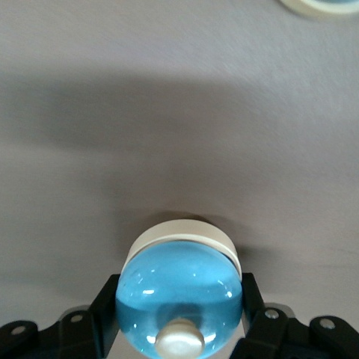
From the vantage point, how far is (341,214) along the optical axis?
144 mm

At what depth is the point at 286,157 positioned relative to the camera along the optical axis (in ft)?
0.45

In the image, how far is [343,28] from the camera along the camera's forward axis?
0.12 meters

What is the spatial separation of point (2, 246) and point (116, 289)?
72 millimetres

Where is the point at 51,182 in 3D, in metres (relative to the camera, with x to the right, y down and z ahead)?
(-0.064, 0.001, 0.150)

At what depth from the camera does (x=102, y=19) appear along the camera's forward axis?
0.413ft

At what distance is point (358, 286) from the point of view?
0.513 ft

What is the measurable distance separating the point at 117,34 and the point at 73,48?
0.02 m

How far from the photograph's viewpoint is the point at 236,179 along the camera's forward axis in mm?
143

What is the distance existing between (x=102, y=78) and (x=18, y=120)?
0.150ft

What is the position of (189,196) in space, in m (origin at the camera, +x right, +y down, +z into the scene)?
(0.005, 0.009, 0.147)

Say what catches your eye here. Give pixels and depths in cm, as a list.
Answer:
- blue bell (179, 300): 11.6 cm

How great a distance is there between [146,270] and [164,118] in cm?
6.8

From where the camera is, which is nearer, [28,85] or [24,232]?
[28,85]

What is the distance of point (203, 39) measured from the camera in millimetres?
125

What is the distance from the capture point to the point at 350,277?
0.15 m
